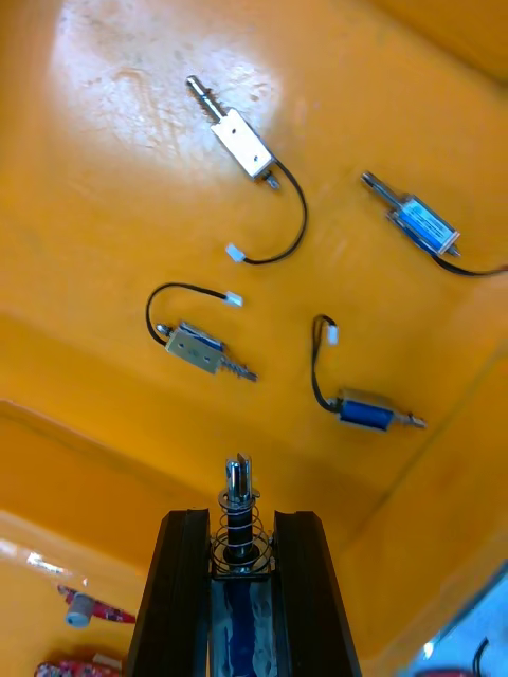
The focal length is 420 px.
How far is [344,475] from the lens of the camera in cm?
25.5

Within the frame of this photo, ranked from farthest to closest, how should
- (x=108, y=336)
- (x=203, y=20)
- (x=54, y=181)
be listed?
(x=108, y=336)
(x=54, y=181)
(x=203, y=20)

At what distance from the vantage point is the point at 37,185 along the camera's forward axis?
21.1cm

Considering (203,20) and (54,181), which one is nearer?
(203,20)

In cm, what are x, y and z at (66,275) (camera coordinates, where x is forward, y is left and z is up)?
(22.4, 9.6, 2.8)

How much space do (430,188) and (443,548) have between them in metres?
0.179

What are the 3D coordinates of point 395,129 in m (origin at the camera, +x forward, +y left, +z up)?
(0.197, -0.072, 0.095)

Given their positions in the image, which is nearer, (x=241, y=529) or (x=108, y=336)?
(x=241, y=529)

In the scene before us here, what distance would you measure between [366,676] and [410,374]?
159 mm

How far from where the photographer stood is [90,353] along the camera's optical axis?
0.237m

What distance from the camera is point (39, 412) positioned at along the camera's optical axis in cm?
24.9

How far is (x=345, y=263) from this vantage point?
0.711ft

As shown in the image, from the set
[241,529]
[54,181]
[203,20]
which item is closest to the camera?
[241,529]

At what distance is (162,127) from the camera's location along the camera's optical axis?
7.90 inches

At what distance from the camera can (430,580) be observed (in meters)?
0.203

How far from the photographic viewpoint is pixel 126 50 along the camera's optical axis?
0.191 metres

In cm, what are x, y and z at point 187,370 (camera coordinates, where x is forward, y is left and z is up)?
(23.8, 3.2, -2.4)

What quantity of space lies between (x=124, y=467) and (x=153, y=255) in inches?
5.11

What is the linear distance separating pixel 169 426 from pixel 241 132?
16.5 centimetres

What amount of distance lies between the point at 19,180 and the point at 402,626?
0.296 meters

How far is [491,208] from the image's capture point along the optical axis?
0.206 meters

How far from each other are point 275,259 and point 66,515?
167 millimetres

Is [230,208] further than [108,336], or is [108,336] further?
[108,336]
